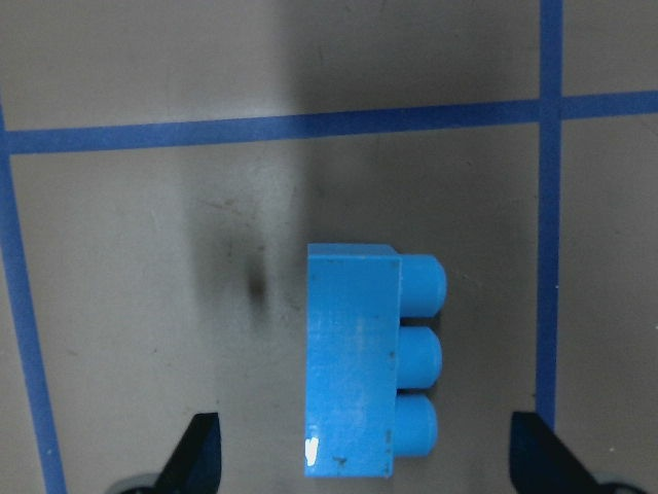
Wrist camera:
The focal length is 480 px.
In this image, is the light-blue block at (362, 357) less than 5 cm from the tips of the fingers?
Yes
